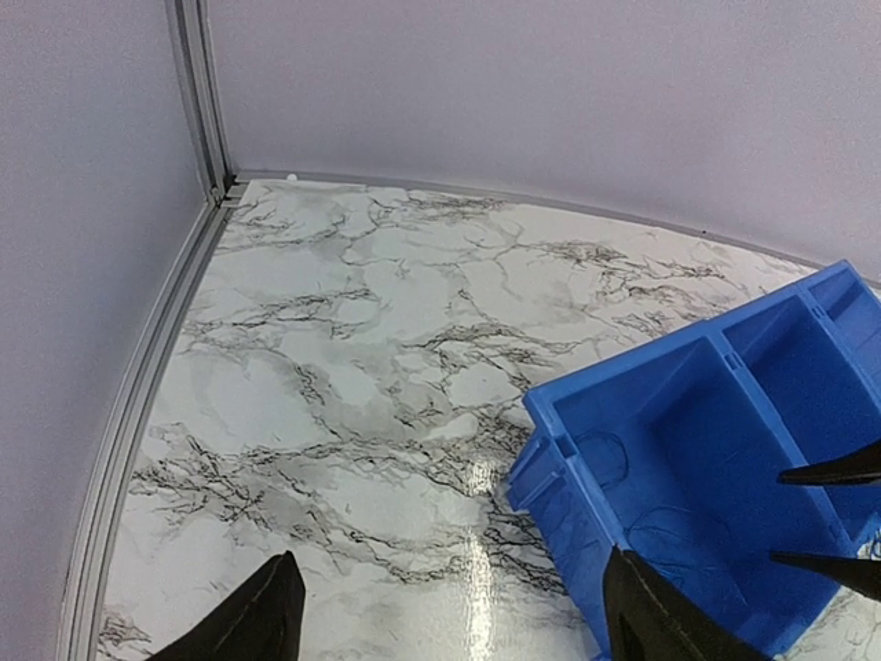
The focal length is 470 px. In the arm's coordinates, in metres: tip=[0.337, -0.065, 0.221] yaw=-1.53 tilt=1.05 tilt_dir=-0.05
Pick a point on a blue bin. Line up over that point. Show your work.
Blue bin: pixel (655, 453)
Where the gripper would land: (408, 610)
Gap right in the picture ≈ 0.198 m
Gap up in the picture ≈ 0.112 m
Picture right, in the arm's axes = (cos(yaw), sin(yaw)) = (cos(-1.53), sin(-1.53)) = (0.041, -0.999)
Picture up, in the arm's axes = (-sin(yaw), cos(yaw)) = (0.999, 0.041)
Move = gap right × picture right + gap up × picture up = 0.198 × (0.041, -0.999) + 0.112 × (0.999, 0.041) = (0.120, -0.193) m
Goal = tip + move = (0.337, -0.065) + (0.120, -0.193) = (0.457, -0.258) m
Distance to move = √(0.120² + (-0.193)²) = 0.227 m
Lined up before moving (within 0.02 m)? 0.227 ≥ 0.02, so no
